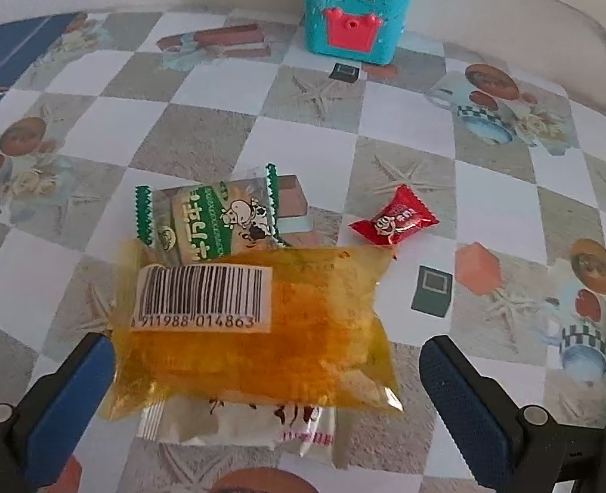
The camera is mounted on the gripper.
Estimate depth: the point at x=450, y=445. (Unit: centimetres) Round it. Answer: approx. 15 centimetres
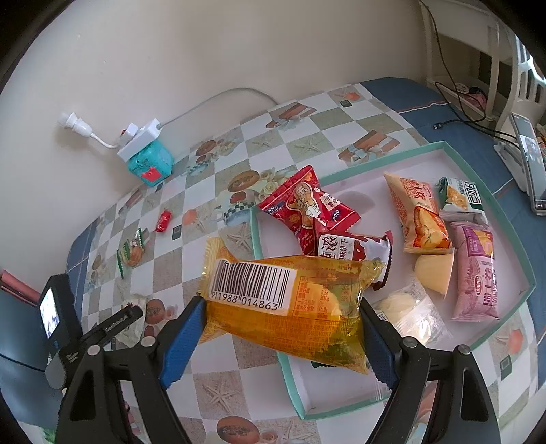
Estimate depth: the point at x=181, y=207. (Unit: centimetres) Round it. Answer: approx. 34 centimetres
